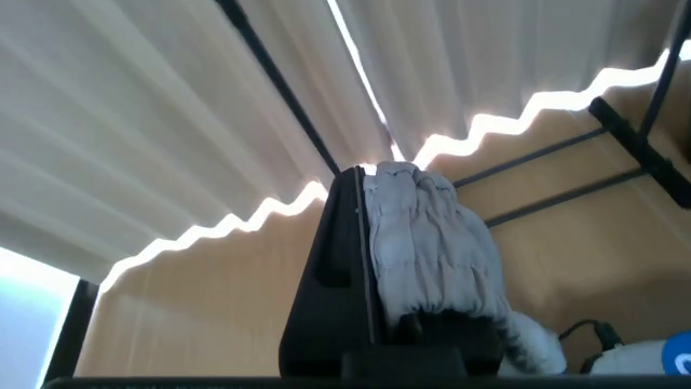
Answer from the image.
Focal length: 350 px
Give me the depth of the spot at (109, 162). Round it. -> 109 cm
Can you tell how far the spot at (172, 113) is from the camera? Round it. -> 104 cm
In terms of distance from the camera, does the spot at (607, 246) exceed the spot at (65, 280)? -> no
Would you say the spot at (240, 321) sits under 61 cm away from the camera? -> no
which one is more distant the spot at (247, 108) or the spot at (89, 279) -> the spot at (89, 279)
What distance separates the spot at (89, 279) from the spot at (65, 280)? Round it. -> 10 cm
